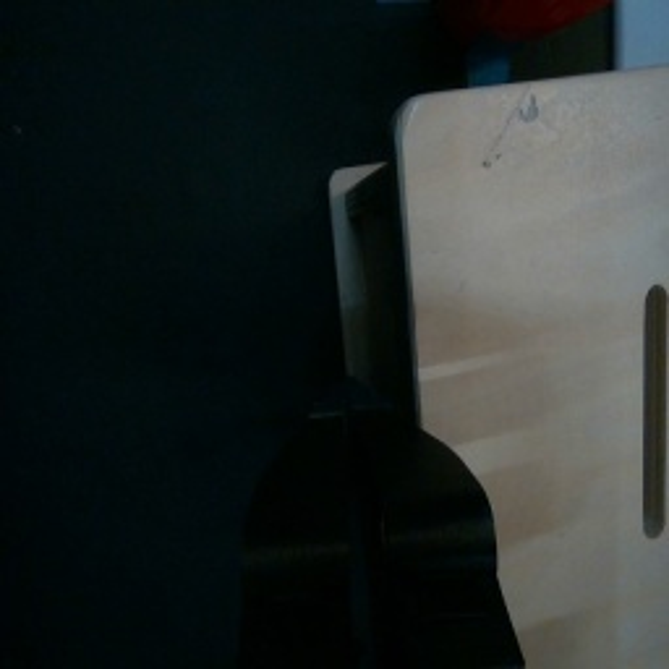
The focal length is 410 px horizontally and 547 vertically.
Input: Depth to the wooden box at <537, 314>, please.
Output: 11.9cm
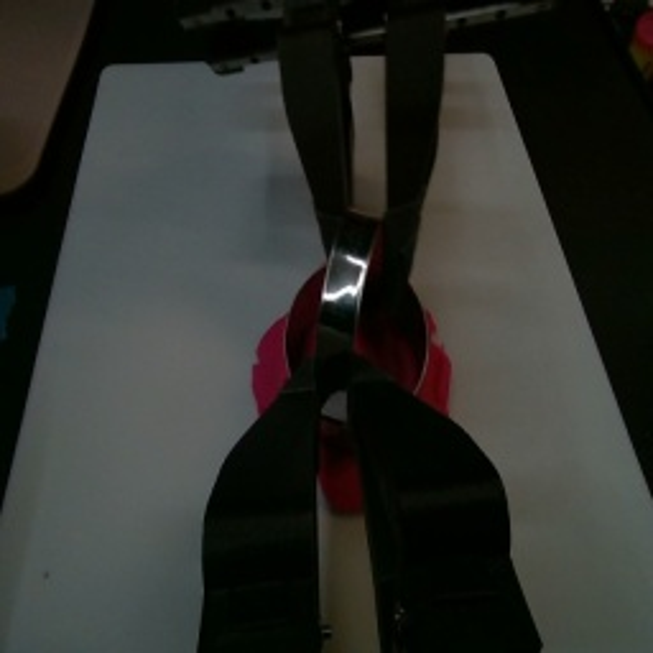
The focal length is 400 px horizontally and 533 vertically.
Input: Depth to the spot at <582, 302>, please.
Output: 18.4cm
